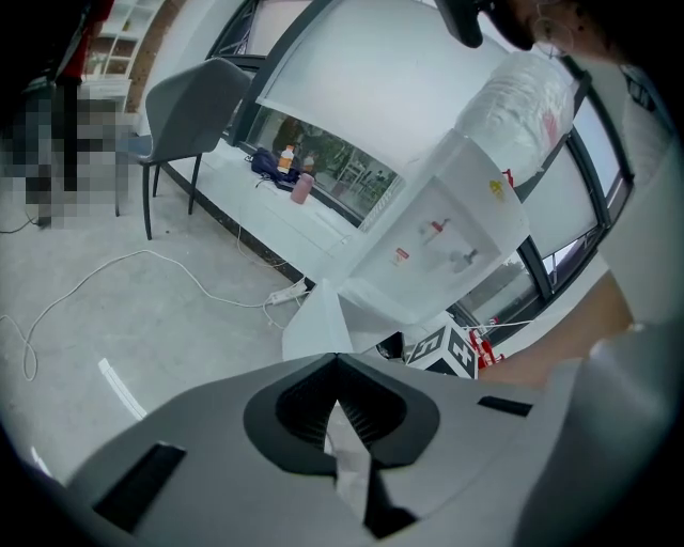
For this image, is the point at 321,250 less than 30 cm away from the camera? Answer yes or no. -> No
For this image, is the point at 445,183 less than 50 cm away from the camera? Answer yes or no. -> Yes
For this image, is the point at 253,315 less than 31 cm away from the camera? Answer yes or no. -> No
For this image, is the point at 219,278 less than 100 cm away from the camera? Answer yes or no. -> Yes
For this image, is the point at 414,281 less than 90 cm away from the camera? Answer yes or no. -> Yes
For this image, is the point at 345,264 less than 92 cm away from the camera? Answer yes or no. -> Yes
